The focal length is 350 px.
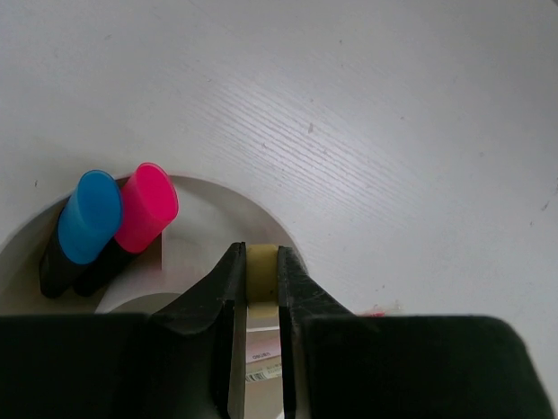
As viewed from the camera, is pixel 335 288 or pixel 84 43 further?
pixel 335 288

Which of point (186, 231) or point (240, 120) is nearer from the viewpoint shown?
point (186, 231)

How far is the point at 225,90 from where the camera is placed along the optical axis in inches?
9.42

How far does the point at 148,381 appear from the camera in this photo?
4.1cm

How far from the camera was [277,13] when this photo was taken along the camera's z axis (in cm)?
24.1

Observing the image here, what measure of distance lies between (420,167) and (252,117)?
14.4cm

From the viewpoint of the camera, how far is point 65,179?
22.0 centimetres

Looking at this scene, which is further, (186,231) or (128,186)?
(186,231)

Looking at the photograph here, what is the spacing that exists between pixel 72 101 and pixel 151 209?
0.132 m

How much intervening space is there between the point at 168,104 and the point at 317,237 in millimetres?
143

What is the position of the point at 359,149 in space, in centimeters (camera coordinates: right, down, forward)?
(6.2, -4.6, 27.2)

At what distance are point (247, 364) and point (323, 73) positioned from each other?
0.200m

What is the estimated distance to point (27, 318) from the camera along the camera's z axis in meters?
0.034

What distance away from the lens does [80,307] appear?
0.182 m

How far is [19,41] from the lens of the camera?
0.204 m

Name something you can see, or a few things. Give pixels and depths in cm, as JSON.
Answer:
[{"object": "blue highlighter", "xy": [87, 218], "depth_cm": 12.6}, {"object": "small tan eraser", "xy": [262, 266], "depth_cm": 12.9}, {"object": "pink highlighter", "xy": [143, 209], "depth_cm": 13.2}]

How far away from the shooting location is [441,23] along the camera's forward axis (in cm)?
27.6

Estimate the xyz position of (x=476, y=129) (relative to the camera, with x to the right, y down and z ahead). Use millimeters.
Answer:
(169, -68, 298)
